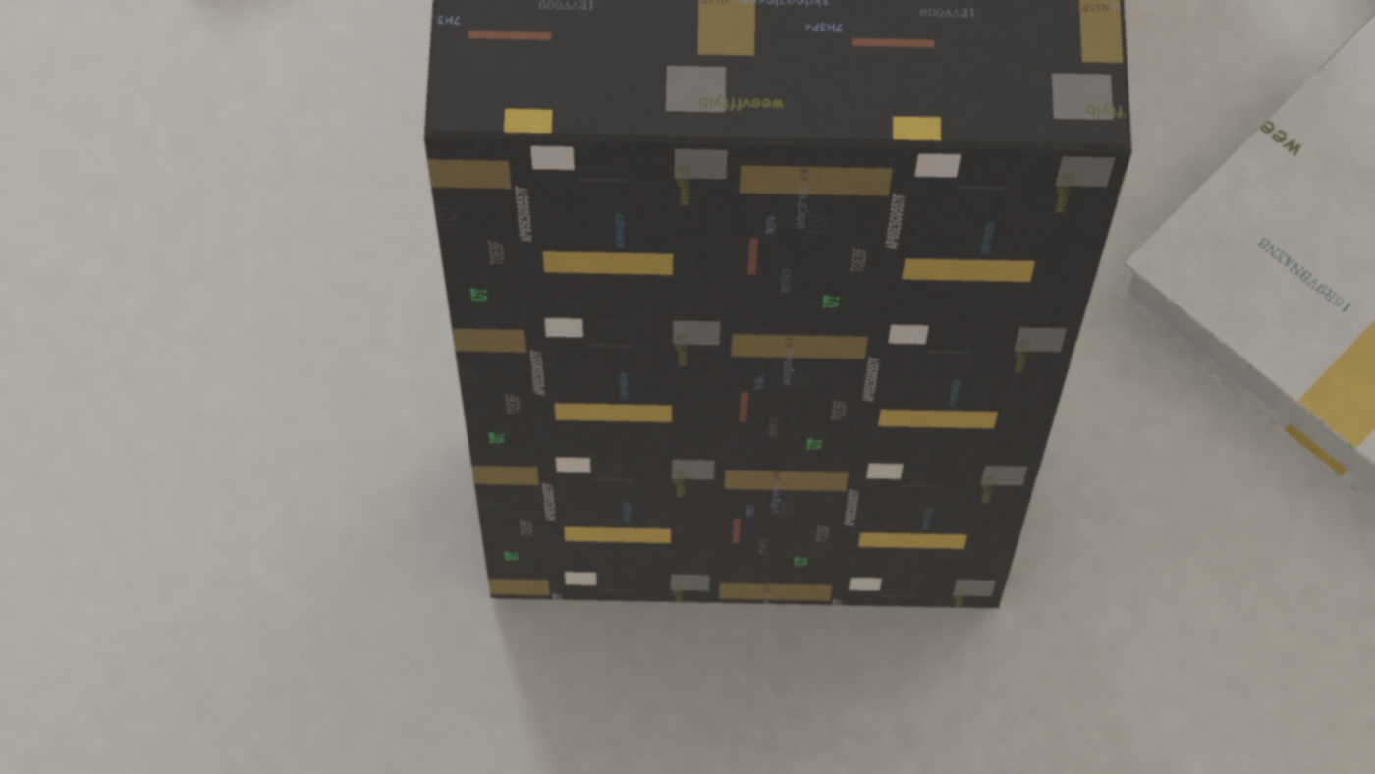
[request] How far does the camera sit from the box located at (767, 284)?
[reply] 43.1 centimeters
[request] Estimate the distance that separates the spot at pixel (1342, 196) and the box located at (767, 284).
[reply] 18.2 centimeters
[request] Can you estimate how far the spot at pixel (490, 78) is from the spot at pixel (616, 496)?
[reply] 12.3 centimeters
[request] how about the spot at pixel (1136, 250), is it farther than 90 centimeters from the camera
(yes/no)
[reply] no
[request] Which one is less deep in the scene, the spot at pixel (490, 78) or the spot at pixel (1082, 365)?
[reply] the spot at pixel (490, 78)
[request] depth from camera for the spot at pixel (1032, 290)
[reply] 43.1 centimeters
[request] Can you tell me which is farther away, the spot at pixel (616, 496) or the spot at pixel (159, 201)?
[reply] the spot at pixel (159, 201)
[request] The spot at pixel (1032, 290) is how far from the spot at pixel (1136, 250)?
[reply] 14.0 centimeters
